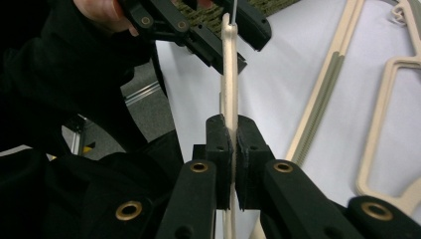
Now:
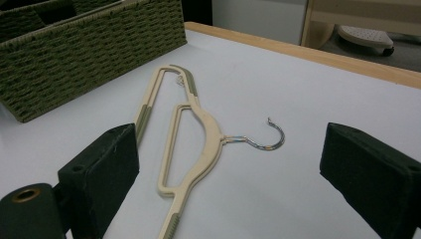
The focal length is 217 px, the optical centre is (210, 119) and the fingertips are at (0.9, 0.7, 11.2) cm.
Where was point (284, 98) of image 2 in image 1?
out of view
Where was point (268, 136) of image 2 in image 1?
out of view
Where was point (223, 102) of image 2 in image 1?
out of view
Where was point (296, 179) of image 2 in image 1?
out of view
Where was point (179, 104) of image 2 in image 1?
[397, 58]
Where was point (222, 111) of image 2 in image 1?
out of view
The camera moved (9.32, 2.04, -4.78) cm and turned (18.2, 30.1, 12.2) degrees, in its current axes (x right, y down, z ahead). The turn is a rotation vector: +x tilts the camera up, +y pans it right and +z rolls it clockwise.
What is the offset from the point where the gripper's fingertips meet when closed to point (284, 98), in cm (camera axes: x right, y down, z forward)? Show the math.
Same point in image 1: out of view, so can't triangulate
Estimated depth ≈ 34.0 cm
Right of the camera = (x - centre x) · depth / focal length = (284 - 210) · 34.0 / 217 = 11.6 cm
Down from the camera = (y - centre y) · depth / focal length = (98 - 119) · 34.0 / 217 = -3.3 cm
Offset = (right, down, depth) - fingertips = (11.6, -3.3, 34.0) - (0.9, 0.7, 11.2) = (10.7, -4.0, 22.8) cm
Between the fingers? no
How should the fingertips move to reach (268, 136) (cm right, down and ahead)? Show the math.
Same point in image 1: out of view, so can't triangulate
Estimated depth ≈ 28.2 cm
Right of the camera = (x - centre x) · depth / focal length = (268 - 210) · 28.2 / 217 = 7.5 cm
Down from the camera = (y - centre y) · depth / focal length = (136 - 119) · 28.2 / 217 = 2.2 cm
Offset = (right, down, depth) - fingertips = (7.5, 2.2, 28.2) - (0.9, 0.7, 11.2) = (6.6, 1.5, 17.0) cm
Between the fingers? no
